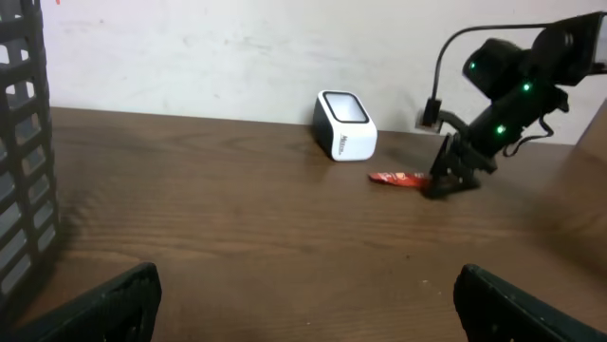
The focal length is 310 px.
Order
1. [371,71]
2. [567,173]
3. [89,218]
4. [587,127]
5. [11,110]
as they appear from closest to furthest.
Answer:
[11,110] < [89,218] < [371,71] < [567,173] < [587,127]

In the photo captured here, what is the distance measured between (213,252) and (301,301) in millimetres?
103

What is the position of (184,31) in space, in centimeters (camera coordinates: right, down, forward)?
(-20.2, -23.3, 51.0)

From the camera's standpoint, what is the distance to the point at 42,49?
195 millimetres

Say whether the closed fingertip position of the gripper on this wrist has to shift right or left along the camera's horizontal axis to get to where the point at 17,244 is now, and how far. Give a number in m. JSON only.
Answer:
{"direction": "left", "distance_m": 0.188}

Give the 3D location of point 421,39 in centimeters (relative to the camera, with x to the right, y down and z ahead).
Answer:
(23.0, -26.2, 60.8)

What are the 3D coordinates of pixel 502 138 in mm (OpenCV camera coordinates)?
(272, -46, 423)

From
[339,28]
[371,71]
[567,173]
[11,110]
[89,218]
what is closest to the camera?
[11,110]

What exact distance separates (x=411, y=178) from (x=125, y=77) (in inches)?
20.24

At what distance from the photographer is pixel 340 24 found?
0.560 m

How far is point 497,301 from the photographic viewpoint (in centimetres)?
7.5

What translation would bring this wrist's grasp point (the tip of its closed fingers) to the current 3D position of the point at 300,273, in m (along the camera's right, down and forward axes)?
(-0.005, 0.070, 0.221)

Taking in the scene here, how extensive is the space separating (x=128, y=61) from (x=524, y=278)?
661 mm

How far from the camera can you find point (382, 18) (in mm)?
570

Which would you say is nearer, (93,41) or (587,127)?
(93,41)

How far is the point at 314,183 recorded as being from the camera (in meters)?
0.466

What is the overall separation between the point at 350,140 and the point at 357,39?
0.685 feet

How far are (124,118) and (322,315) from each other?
47.0cm

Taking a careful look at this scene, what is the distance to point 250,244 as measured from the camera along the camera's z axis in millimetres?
337

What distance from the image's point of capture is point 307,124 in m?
0.650

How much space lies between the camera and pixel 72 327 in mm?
64

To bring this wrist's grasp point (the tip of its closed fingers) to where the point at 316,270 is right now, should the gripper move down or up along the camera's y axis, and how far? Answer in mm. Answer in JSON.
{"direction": "down", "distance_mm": 70}

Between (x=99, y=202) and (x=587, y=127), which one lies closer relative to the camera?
(x=99, y=202)

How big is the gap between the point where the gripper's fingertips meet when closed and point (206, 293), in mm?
216

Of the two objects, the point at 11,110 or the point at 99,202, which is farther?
the point at 99,202

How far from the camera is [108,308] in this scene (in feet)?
0.244

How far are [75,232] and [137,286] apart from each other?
28.8cm
